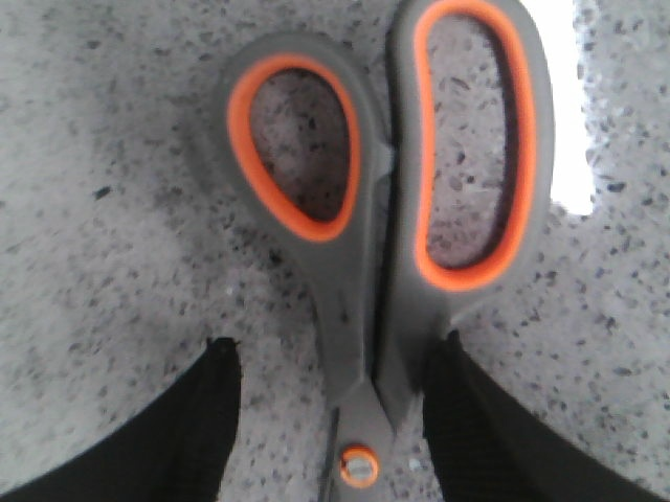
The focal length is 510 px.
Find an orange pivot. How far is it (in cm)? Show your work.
Location: (358, 464)
Endpoints: (339, 465), (379, 465)
Apparent span = 379 - 339 = 40 px
Real span ≈ 1.1 cm
Distance from the camera = focal length · real span / apparent span = 510 · 1.1 / 40 = 14.0 cm
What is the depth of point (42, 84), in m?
0.137
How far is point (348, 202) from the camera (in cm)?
12.2
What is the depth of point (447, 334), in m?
0.128
